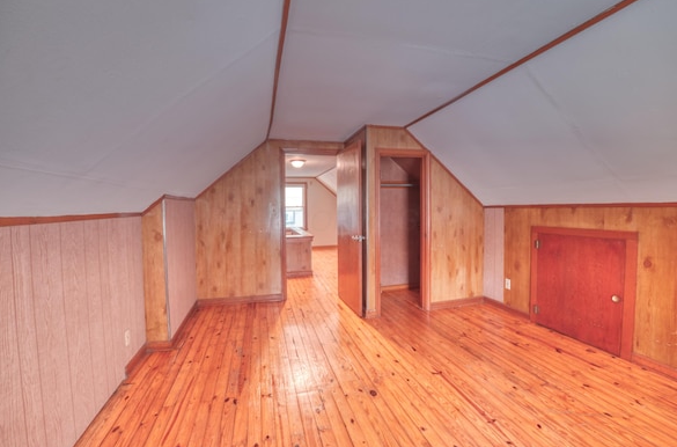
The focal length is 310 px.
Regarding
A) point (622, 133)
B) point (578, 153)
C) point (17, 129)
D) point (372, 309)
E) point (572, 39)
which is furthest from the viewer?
point (372, 309)

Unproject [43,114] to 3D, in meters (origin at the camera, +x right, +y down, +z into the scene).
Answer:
(-0.82, -0.30, 0.86)

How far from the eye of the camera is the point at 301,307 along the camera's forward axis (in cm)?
375

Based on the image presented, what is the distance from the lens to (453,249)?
12.0ft

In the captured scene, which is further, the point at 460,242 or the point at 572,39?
the point at 460,242

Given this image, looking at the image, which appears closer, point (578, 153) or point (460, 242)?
point (578, 153)

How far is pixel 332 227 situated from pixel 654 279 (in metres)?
7.16

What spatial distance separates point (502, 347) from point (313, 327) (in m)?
1.75

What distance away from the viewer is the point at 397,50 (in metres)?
1.72

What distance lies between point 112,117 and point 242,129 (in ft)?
5.18

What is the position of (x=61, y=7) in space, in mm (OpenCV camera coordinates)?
(-579, -453, 646)

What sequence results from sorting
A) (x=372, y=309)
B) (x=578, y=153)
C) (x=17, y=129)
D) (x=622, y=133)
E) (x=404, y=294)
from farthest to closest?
1. (x=404, y=294)
2. (x=372, y=309)
3. (x=578, y=153)
4. (x=622, y=133)
5. (x=17, y=129)

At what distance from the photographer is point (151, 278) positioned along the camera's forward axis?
2.59 metres

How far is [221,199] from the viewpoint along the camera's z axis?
148 inches

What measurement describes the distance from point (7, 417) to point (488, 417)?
7.25 feet

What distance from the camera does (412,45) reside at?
5.47 ft

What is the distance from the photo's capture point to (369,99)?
8.16 ft

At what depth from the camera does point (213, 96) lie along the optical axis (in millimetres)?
1654

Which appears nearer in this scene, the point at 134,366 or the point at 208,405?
the point at 208,405

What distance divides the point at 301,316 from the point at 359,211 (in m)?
1.34

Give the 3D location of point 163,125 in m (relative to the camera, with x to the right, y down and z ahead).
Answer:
(-0.86, -0.48, 1.51)

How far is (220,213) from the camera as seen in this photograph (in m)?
3.77

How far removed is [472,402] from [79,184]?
95.8 inches
